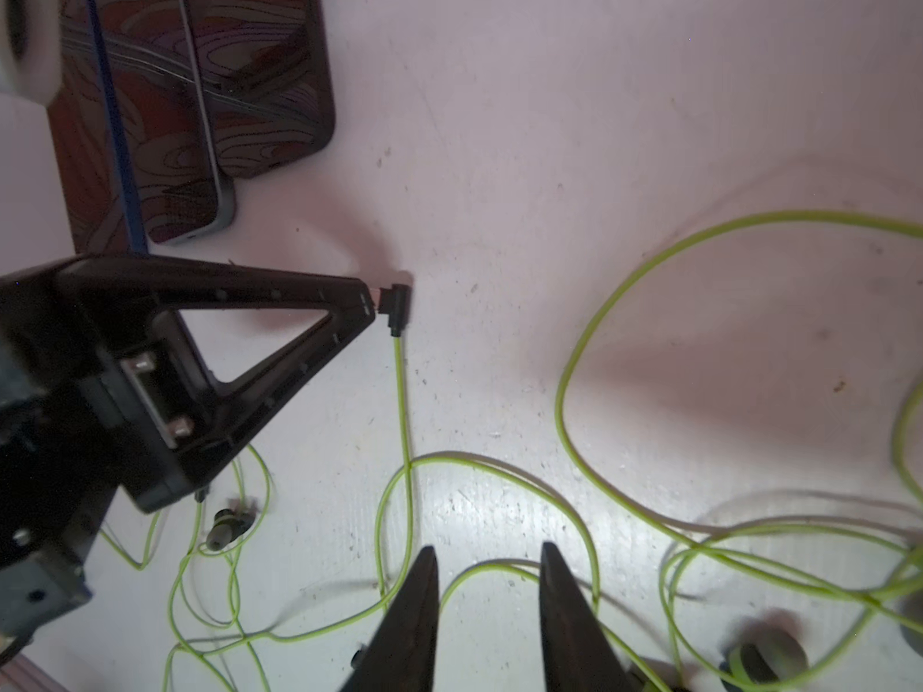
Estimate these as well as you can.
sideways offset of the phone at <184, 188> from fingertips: left 163 mm
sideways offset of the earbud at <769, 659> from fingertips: right 86 mm
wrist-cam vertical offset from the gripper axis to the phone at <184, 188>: up 66 mm
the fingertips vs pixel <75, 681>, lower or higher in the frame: higher
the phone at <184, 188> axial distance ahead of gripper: 153 mm
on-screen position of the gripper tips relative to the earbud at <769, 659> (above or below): above
